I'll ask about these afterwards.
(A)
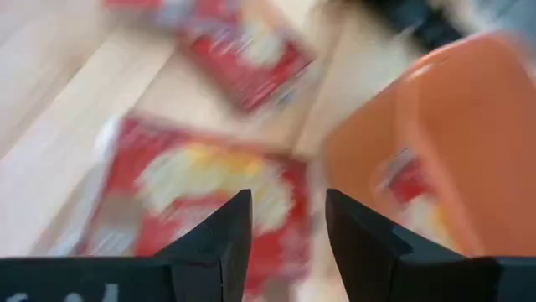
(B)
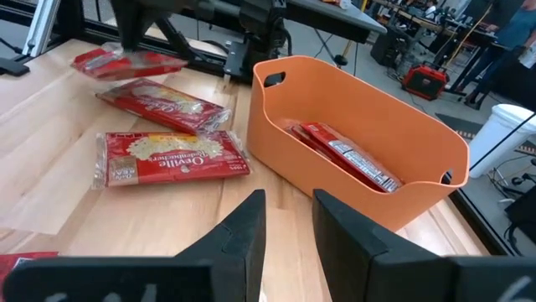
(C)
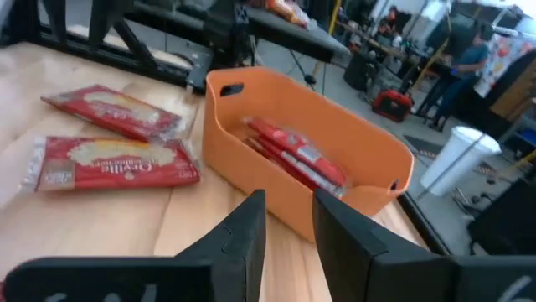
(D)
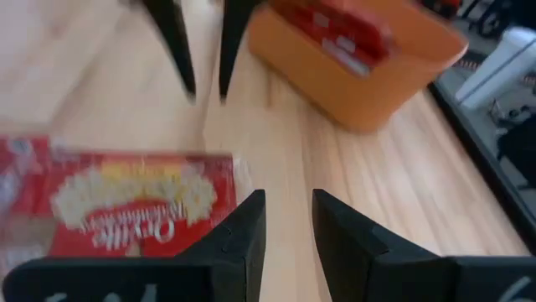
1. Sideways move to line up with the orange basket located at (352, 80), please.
0.085 meters right
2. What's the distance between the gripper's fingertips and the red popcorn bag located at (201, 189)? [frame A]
0.109 meters
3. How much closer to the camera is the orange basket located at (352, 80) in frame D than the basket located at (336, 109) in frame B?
0.162 meters
